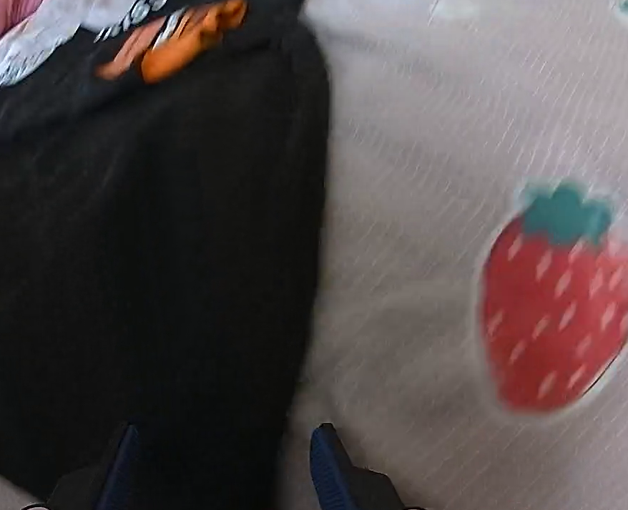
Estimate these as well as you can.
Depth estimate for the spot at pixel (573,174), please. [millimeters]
134
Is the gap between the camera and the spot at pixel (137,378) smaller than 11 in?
Yep.
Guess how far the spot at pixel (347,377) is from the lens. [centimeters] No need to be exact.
12
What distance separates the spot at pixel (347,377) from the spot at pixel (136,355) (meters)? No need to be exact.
0.07
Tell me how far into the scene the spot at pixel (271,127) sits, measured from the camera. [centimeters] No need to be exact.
19
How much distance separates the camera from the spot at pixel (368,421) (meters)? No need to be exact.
0.11
